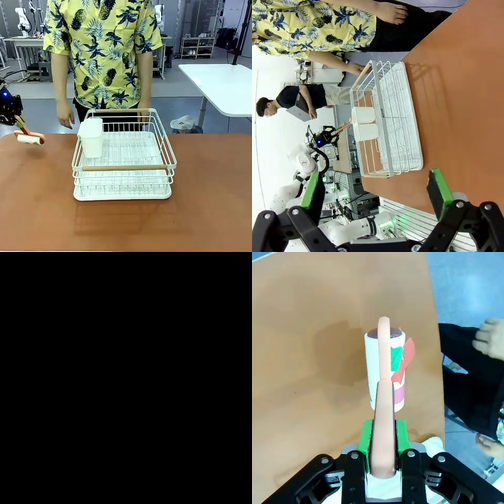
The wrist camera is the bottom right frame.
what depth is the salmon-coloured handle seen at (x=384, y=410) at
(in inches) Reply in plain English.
5.6 inches from the camera.
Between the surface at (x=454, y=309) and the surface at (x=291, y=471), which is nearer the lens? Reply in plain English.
The surface at (x=291, y=471), I think.
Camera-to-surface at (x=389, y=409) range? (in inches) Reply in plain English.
Approximately 5.7 inches.
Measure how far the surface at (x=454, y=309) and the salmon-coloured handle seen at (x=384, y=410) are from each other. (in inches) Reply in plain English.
About 54.3 inches, straight-line.
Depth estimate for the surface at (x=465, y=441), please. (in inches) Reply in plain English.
The camera is 78.5 inches from the surface at (x=465, y=441).
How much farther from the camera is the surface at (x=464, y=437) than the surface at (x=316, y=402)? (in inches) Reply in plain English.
Depth difference is 65.9 inches.
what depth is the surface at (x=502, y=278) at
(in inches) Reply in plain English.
It's about 54.6 inches away.
